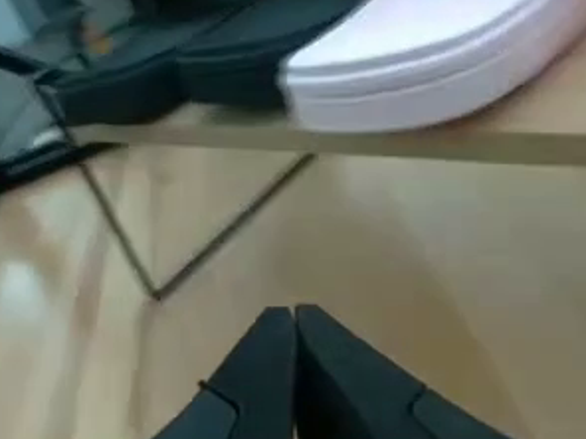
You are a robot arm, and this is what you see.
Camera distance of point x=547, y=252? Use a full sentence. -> Point x=547, y=252 has a depth from the camera of 35.5 centimetres.
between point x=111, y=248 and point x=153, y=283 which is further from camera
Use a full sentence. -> Between point x=111, y=248 and point x=153, y=283, the greater distance from the camera belongs to point x=111, y=248.
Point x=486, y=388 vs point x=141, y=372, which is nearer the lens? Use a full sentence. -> Comparing point x=486, y=388 and point x=141, y=372, the smaller distance from the camera belongs to point x=486, y=388.
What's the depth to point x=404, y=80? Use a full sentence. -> From the viewpoint of this photo, point x=404, y=80 is 18.6 centimetres away.
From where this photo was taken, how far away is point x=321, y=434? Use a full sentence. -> Relative to the camera, point x=321, y=434 sits at a depth of 8.3 centimetres.
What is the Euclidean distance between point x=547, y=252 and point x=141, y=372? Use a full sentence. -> The distance separating point x=547, y=252 and point x=141, y=372 is roughly 24.0 centimetres.
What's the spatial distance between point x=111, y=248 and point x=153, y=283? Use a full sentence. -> The real-world distance between point x=111, y=248 and point x=153, y=283 is approximately 8.9 centimetres.
